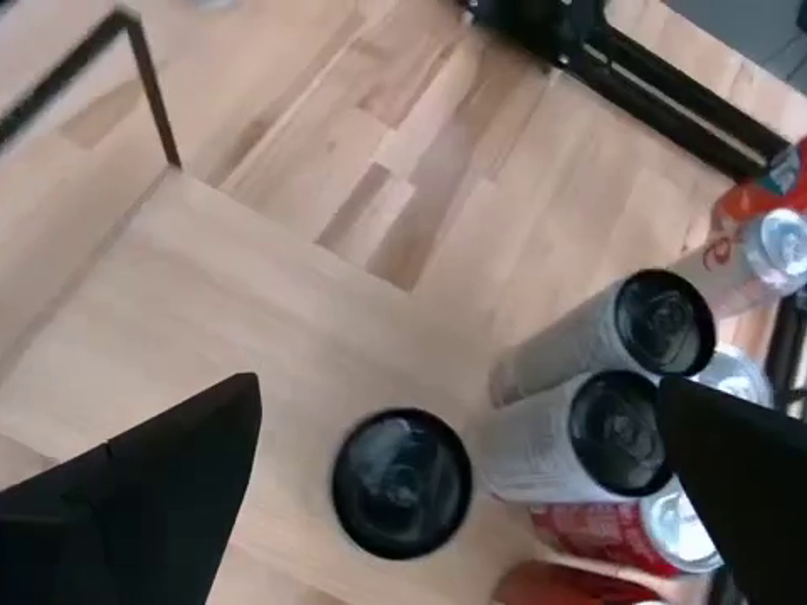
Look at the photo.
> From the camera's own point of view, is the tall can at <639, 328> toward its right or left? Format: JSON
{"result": "right"}
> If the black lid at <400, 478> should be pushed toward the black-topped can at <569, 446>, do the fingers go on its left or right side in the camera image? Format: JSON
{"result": "left"}
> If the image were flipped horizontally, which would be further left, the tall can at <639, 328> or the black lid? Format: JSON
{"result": "the tall can"}
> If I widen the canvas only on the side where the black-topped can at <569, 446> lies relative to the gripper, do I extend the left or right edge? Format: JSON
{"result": "right"}
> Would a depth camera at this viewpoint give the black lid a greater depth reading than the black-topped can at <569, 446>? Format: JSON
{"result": "yes"}
